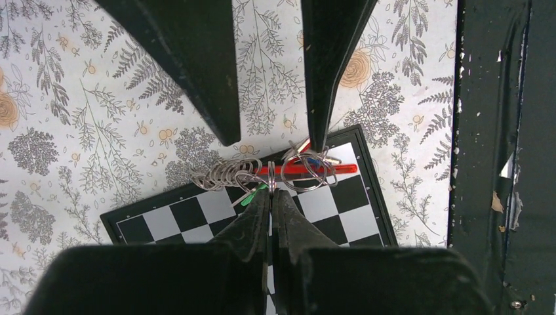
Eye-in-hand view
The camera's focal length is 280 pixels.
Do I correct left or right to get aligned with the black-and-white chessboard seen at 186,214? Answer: Left, no doubt.
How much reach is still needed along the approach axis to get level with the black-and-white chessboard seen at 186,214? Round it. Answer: That'd be 3 in.
